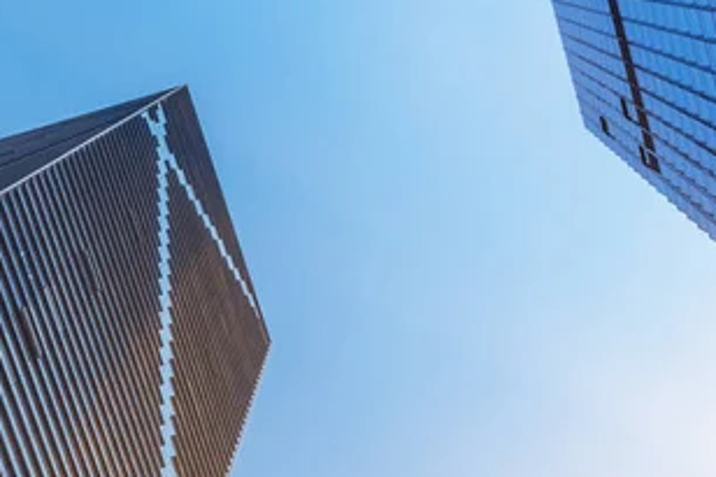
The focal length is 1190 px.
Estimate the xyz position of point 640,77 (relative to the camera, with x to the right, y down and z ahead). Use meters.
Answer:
(17.17, -9.75, 71.41)

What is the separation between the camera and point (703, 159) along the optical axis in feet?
206

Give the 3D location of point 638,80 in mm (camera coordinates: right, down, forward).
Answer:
(17233, -9721, 72281)

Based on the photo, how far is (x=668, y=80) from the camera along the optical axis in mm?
64252

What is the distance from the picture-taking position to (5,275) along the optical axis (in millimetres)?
79521

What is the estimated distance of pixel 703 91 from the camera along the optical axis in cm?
5745

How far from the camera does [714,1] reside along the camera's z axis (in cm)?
4977

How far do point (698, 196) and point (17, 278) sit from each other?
1773 inches

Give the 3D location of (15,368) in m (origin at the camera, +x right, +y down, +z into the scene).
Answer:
(-21.60, 8.25, 76.22)

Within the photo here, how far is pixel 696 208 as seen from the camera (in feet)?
233

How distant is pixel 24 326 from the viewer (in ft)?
261

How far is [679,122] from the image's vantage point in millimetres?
65021

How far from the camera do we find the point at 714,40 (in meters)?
52.0

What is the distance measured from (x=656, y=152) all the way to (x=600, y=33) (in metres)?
9.33
